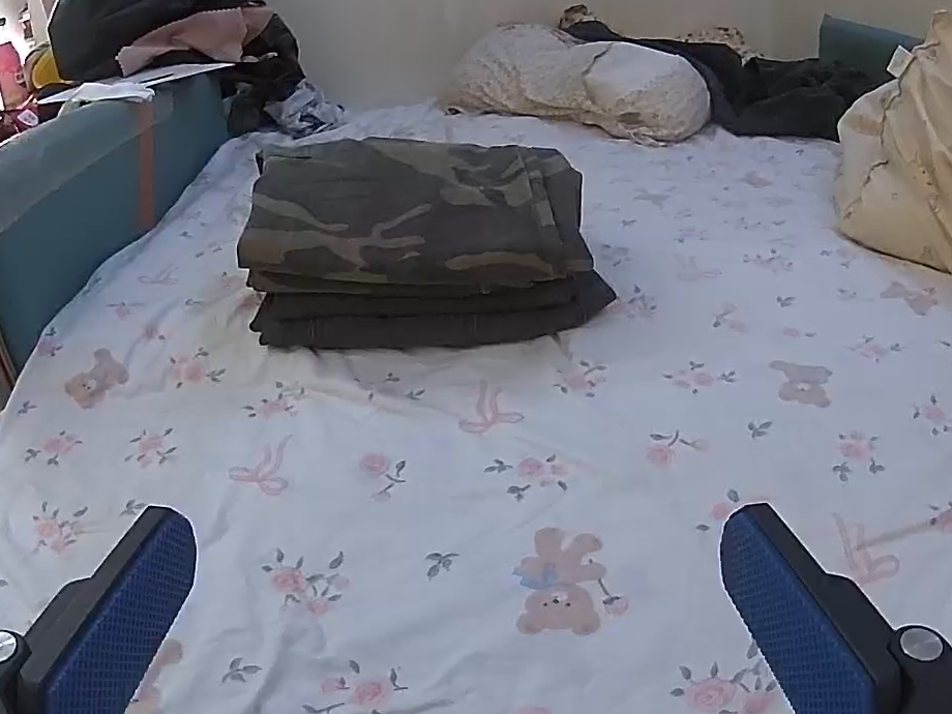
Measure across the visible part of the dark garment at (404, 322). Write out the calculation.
Actual size ≈ 30.0 cm
Endpoints: (260, 338), (613, 300)
Apparent size = √((613 - 260)² + (338 - 300)²) = 355 px
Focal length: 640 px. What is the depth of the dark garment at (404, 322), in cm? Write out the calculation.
Depth = focal length × actual size / apparent size = 640 × 30.0 / 355 = 54.1 cm
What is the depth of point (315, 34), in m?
1.430
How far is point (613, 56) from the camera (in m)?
1.132
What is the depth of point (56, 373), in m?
0.485
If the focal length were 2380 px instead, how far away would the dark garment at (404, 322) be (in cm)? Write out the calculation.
Depth = focal length × actual size / apparent size = 2380 × 30.0 / 355 = 201.1 cm
